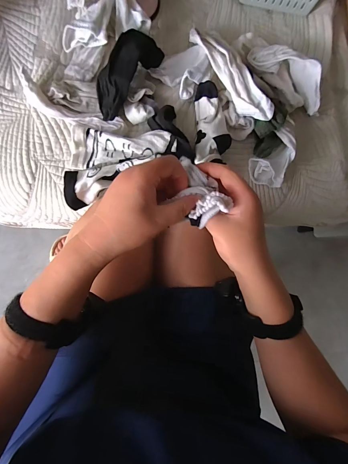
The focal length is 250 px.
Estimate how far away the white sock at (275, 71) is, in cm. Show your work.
Edges: (242, 34), (317, 112)
Actual span ≈ 20.0 cm
Span in pixels = sqrt((317 - 242)^2 + (112 - 34)^2) = 108 px
Distance from the camera = focal length * actual span / span in pixels = 250 * 20.0 / 108 = 46.3 cm
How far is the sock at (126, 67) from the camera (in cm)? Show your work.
Edges: (155, 42), (99, 109)
Actual span ≈ 14.6 cm
Span in pixels = sqrt((155 - 99)^2 + (109 - 42)^2) = 87 px
Distance from the camera = focal length * actual span / span in pixels = 250 * 14.6 / 87 = 42.0 cm
